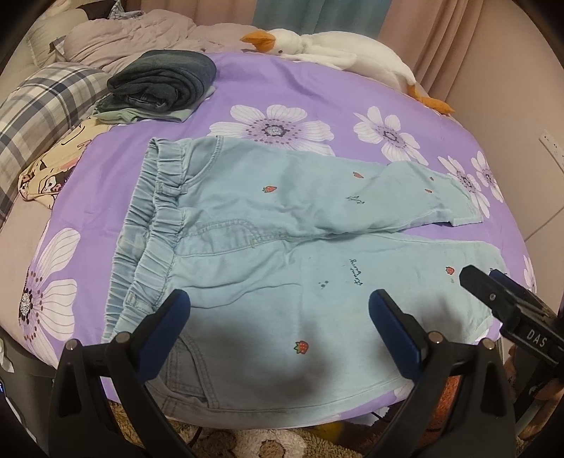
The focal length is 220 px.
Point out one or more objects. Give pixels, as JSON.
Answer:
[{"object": "grey-and-white plaid pillow", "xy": [46, 109]}]

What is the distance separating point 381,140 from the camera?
1.480 feet

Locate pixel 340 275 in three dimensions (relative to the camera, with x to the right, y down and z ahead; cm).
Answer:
(6.3, 5.0, 22.9)

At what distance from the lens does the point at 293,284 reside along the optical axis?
210mm

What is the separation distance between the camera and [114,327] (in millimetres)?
118

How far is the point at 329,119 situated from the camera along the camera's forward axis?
0.447 m

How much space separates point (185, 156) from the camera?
210mm

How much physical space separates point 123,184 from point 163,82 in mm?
216

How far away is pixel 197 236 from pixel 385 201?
0.239 meters

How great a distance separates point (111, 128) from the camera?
0.965 ft

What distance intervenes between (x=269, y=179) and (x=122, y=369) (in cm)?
26.9

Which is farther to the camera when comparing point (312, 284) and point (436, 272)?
point (436, 272)

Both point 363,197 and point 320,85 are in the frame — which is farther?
point 320,85

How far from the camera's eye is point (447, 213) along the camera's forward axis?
0.309 metres

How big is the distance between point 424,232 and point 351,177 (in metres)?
0.156

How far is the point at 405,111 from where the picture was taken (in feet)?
1.834

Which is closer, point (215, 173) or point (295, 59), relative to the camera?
point (215, 173)

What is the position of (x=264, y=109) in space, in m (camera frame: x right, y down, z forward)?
(-0.043, -0.267, 0.423)
